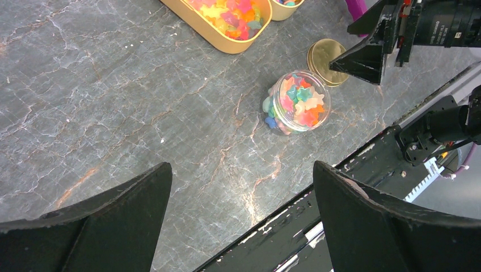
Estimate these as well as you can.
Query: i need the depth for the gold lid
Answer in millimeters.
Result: 416 mm.
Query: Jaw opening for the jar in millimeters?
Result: 95 mm.
